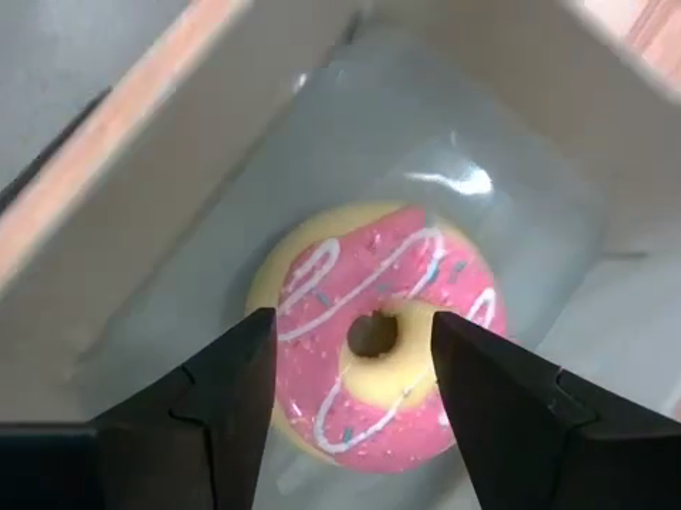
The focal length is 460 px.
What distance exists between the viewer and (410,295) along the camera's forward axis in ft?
0.438

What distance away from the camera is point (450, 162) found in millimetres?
179

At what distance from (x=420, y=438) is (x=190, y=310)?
88 mm

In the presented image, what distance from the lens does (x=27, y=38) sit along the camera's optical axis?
0.175 metres

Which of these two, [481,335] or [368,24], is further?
[368,24]

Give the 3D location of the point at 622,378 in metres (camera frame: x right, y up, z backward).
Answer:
(0.084, -0.037, -0.141)

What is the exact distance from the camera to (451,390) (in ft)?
0.312

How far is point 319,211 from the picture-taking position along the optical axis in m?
0.168

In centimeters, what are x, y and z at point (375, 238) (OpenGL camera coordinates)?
(1.0, 0.5, -13.3)

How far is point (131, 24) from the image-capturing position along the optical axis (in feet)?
0.594

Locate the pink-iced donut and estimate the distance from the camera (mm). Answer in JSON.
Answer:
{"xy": [372, 337], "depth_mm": 138}

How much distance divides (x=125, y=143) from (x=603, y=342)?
15.5 centimetres

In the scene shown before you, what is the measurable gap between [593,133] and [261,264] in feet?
0.402

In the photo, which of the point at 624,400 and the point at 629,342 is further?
the point at 629,342

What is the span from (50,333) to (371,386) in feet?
0.294

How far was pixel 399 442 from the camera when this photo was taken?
0.130m

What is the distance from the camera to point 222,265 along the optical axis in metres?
0.161
